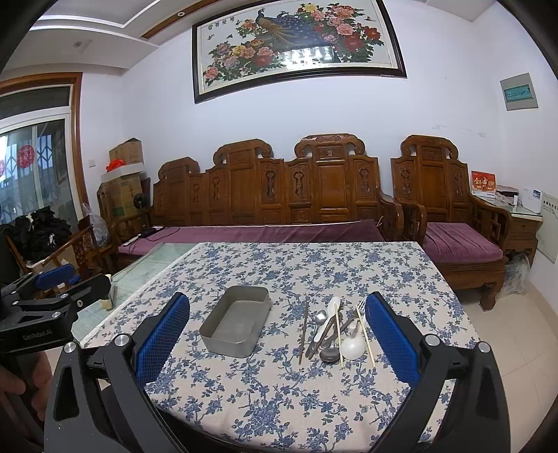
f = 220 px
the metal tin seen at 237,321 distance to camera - 525 millimetres.
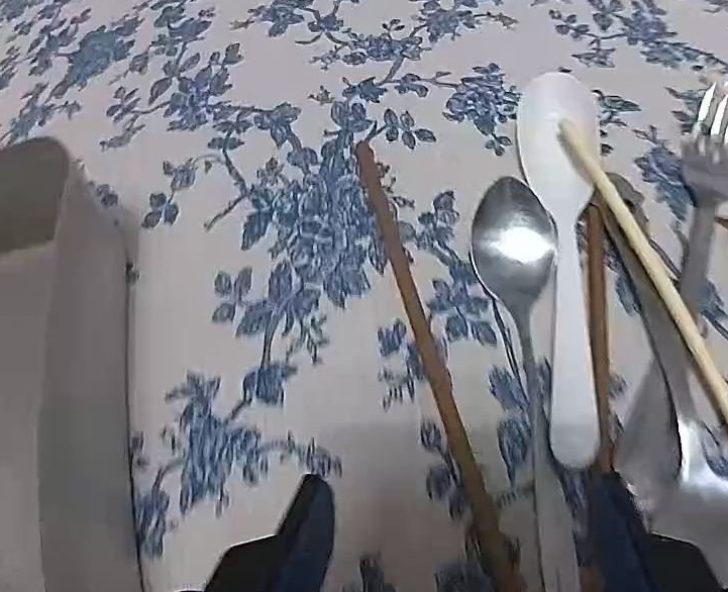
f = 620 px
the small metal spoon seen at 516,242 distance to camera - 198 millimetres.
